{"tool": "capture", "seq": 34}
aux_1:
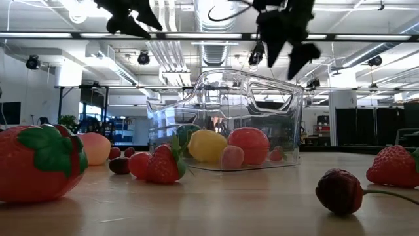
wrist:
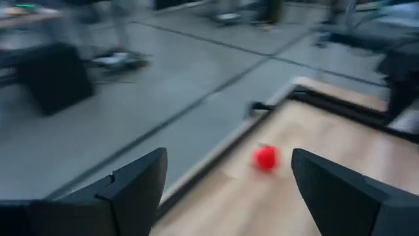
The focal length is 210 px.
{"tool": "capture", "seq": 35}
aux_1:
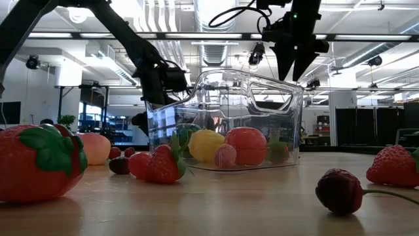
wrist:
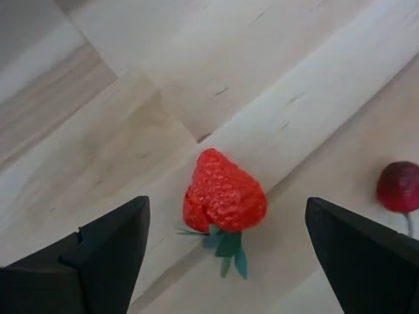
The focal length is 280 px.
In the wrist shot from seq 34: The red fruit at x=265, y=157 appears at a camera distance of 0.48 meters.
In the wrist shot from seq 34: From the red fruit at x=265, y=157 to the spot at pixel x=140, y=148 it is 1.48 meters.
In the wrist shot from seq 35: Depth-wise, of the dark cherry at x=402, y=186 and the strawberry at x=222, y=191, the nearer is the strawberry.
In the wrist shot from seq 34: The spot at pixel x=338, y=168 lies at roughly 0.08 meters from the camera.
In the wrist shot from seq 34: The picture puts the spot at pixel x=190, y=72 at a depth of 2.83 meters.
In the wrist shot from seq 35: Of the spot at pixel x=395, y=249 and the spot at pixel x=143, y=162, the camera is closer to the spot at pixel x=395, y=249.
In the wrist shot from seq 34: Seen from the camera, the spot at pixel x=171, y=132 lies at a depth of 1.90 meters.
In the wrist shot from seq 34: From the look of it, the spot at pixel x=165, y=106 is 2.24 meters from the camera.
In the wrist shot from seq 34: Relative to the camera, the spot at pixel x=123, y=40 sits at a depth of 3.57 meters.
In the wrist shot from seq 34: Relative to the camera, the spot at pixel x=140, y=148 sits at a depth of 1.76 meters.
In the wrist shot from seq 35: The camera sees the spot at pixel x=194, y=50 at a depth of 0.12 meters.
